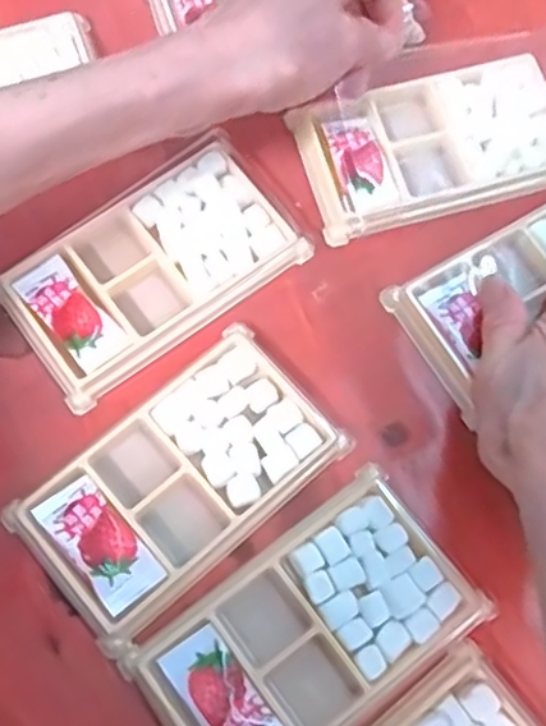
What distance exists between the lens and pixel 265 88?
0.288 metres

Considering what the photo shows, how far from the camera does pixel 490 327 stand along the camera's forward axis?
0.337 metres

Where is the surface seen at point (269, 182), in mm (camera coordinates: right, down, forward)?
(-2, -91, 383)

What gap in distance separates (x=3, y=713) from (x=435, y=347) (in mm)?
247

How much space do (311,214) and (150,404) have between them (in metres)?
0.128

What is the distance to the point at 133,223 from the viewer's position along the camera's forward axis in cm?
36.7

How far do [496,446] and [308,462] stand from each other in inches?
3.14

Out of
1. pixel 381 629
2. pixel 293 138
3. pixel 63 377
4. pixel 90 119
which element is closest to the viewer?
pixel 90 119

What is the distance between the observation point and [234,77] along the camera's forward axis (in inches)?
10.98

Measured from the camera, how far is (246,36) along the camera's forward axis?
278 millimetres

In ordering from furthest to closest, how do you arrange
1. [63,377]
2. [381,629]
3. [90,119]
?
1. [63,377]
2. [381,629]
3. [90,119]

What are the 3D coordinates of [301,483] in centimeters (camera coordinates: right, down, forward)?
(1.2, 5.3, 32.8)

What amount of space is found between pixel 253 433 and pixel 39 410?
10.1 cm

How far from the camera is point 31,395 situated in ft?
1.135

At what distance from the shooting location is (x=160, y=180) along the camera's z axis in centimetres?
37.0

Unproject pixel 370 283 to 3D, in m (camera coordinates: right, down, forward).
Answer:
(0.048, -0.039, 0.369)

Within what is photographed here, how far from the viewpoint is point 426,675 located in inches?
11.86

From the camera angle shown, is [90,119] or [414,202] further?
[414,202]

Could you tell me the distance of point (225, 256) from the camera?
0.360 metres

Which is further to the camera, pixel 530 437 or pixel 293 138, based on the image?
pixel 293 138

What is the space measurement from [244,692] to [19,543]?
116mm

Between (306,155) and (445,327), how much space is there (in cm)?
11.5

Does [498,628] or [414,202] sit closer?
[498,628]
